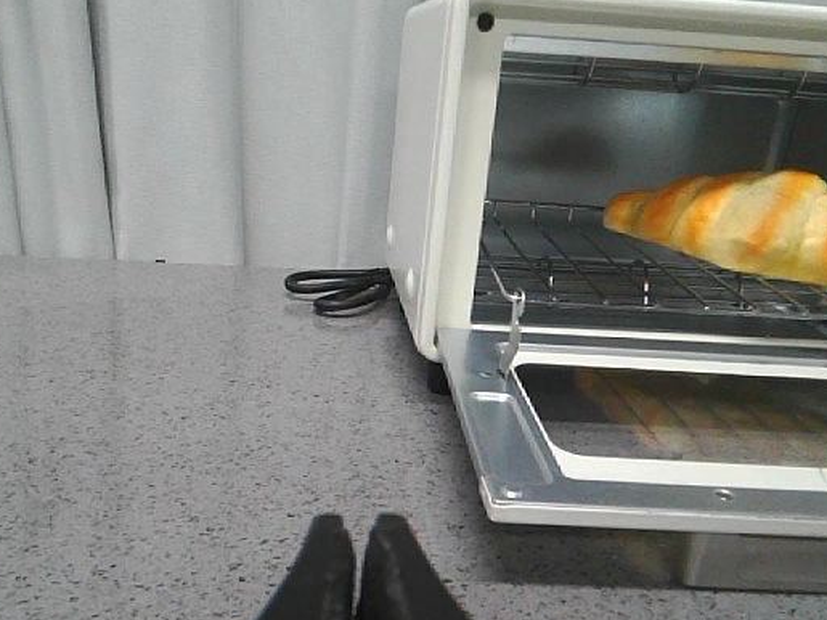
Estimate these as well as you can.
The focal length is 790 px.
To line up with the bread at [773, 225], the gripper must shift right.
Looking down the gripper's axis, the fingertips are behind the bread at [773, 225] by 11.3 inches.
